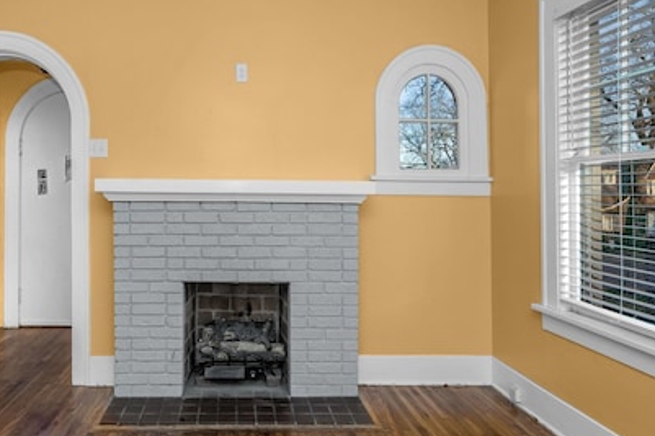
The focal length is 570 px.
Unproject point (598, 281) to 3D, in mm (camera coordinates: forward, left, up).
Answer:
(2758, -1257, -296)

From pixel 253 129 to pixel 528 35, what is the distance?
5.54 feet

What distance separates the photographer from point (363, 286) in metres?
3.69

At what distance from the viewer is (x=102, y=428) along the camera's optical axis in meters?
2.90

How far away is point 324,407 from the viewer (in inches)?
129

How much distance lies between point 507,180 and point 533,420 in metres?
1.37

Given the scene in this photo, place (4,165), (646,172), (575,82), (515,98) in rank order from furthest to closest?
(4,165)
(515,98)
(575,82)
(646,172)

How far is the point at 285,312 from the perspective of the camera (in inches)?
144

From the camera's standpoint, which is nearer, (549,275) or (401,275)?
(549,275)

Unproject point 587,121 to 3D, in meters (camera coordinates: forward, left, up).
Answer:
(2.83, -1.24, 0.46)

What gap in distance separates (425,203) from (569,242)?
97 centimetres

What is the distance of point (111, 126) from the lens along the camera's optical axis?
3.52 m

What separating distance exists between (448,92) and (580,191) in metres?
1.18

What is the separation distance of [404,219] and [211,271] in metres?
1.27

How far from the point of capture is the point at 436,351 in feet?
12.3

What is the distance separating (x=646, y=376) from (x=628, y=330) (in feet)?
0.64

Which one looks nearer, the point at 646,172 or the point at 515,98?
the point at 646,172

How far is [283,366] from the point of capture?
3690 millimetres

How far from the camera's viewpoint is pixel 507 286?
3561mm

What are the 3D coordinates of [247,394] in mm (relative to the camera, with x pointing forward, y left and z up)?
(3424, 485, -1058)

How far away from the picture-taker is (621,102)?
2.58 m

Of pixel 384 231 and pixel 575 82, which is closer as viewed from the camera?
pixel 575 82

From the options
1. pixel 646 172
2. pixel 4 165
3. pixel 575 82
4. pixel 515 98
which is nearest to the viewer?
pixel 646 172
